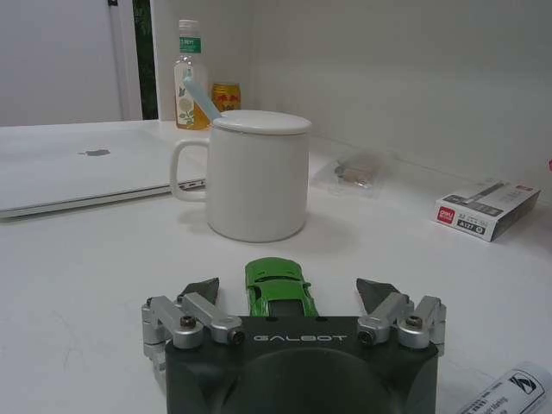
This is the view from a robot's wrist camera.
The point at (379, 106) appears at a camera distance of 58.0 cm.
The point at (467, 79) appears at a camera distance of 45.9 cm.
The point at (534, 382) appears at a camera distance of 16.9 cm.
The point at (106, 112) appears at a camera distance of 215.6 cm.
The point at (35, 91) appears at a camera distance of 190.4 cm.
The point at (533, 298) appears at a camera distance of 23.2 cm.
